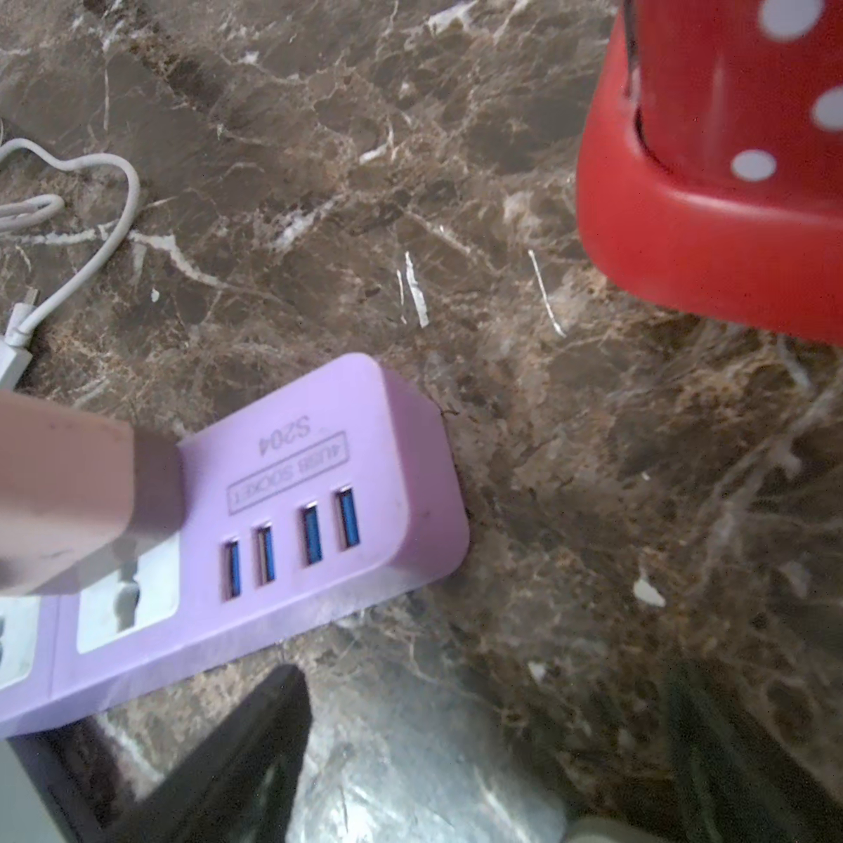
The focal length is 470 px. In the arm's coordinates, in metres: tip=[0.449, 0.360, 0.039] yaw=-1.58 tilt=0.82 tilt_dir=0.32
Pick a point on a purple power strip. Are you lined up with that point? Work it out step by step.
Purple power strip: at (326, 522)
Going straight down, the gripper lands at: (515, 669)
Gap right in the picture ≈ -0.033 m
Gap up in the picture ≈ 0.031 m
Picture right, in the arm's axes = (cos(yaw), sin(yaw)) = (cos(-1.58), sin(-1.58)) = (-0.009, -1.000)
Picture up, in the arm's axes = (-sin(yaw), cos(yaw)) = (1.000, -0.009)
Move = gap right × picture right + gap up × picture up = -0.033 × (-0.009, -1.000) + 0.031 × (1.000, -0.009) = (0.031, 0.033) m
Goal = tip + move = (0.449, 0.360) + (0.031, 0.033) = (0.480, 0.393) m
Length of the move = √(0.031² + 0.033²) = 0.045 m
Lined up (within 0.02 m)? 0.045 ≥ 0.02, so no
